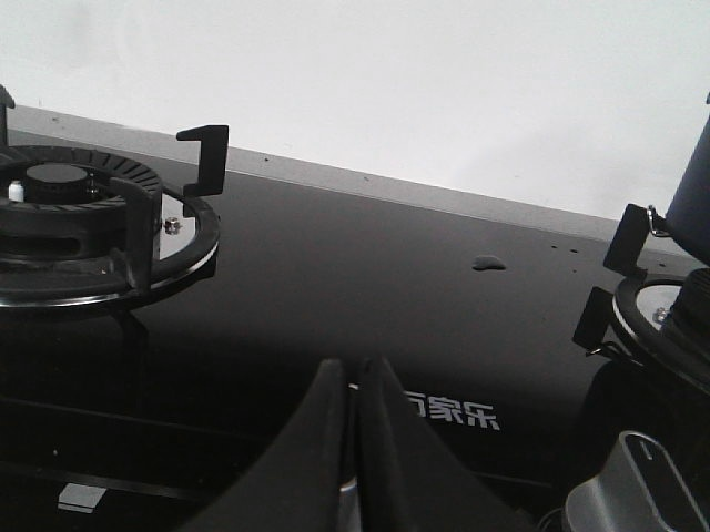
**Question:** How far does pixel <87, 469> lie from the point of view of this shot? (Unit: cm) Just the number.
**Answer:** 17.7

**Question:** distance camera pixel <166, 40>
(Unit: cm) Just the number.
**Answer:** 51.5

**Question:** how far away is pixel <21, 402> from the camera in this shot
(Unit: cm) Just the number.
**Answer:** 19.7

